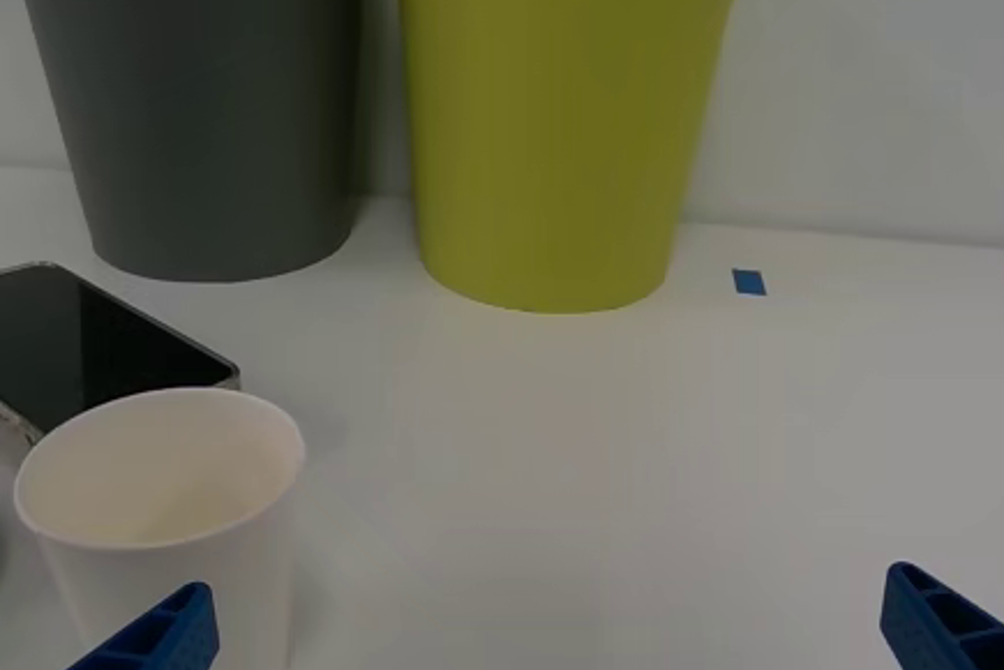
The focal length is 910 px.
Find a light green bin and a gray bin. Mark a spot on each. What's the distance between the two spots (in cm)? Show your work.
Light green bin: at (566, 79), depth: about 44.8 cm
Gray bin: at (197, 54), depth: about 45.0 cm
Difference in the image plane: about 18.5 cm
Depth difference = 45.0 - 44.8 = 0.2 cm
Total distance = sqrt(difference in the image plane^2 + depth difference^2) = sqrt(18.5^2 + 0.2^2) = 18.5 cm
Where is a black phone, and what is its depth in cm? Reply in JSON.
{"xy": [79, 343], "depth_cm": 37.8}
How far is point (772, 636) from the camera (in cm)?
31.3
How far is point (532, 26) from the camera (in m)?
0.434
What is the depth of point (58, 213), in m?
0.593
